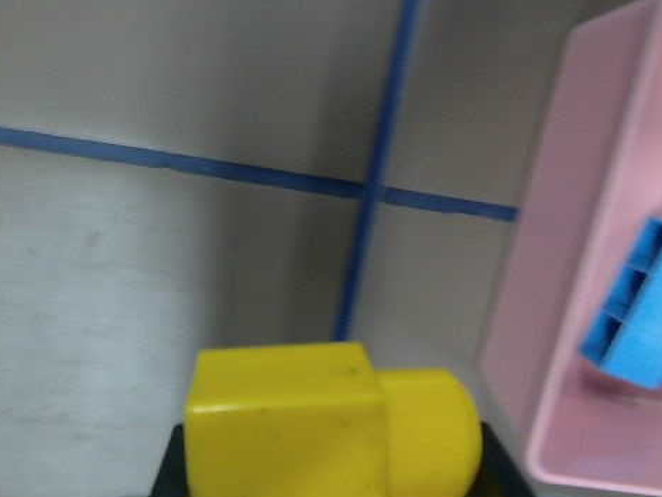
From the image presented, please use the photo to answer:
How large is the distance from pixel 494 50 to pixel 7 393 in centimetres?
36.0

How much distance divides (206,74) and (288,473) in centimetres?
29.3

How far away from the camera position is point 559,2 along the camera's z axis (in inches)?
15.30

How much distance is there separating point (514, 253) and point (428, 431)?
0.965 ft

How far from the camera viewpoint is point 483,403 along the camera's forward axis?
0.437m

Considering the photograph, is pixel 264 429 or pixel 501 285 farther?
pixel 501 285

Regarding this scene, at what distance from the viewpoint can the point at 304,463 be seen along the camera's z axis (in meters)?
0.123

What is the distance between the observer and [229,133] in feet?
1.246

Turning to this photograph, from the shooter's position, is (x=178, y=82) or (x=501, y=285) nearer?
(x=178, y=82)

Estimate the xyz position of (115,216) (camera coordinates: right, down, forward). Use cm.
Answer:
(-12.8, -1.9, 38.0)

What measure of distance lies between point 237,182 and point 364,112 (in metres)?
0.086

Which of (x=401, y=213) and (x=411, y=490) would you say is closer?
(x=411, y=490)

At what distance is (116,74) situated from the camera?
36.3 cm

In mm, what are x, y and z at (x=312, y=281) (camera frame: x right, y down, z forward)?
(-11, 20, 405)

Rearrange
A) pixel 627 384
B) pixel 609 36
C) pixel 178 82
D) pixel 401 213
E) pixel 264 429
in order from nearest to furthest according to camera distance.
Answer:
pixel 264 429
pixel 609 36
pixel 178 82
pixel 401 213
pixel 627 384

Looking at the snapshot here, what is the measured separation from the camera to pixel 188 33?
0.365 meters

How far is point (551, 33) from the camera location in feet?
1.284

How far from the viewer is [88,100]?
364 mm

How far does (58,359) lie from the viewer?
1.290ft

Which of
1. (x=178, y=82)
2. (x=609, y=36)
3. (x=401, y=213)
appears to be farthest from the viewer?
(x=401, y=213)

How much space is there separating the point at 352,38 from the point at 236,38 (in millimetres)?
67

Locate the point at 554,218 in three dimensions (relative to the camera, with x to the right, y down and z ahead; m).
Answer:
(0.121, -0.017, 0.364)

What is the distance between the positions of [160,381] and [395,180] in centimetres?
19.1
